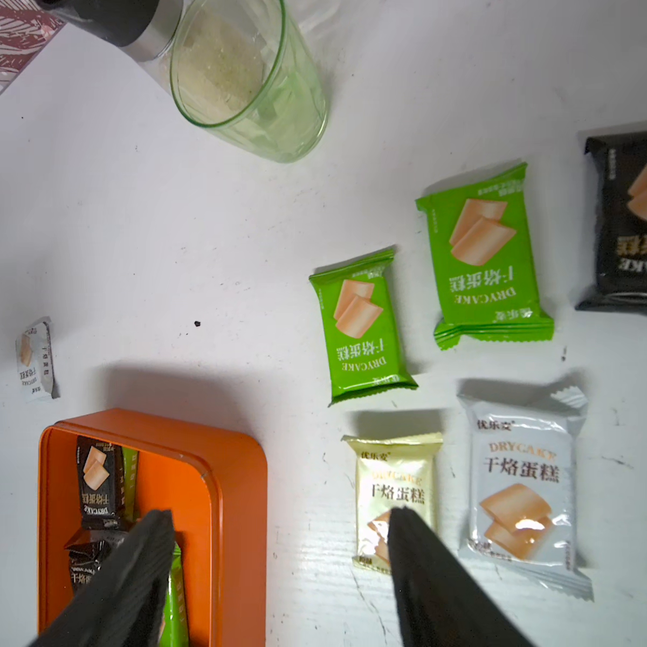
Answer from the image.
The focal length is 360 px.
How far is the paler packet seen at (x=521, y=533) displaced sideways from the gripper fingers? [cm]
11.8 cm to the right to line up with the paler packet seen at (x=521, y=533).

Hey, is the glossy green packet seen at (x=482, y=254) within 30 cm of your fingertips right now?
yes

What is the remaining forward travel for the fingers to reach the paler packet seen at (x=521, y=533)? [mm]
52 mm ahead.

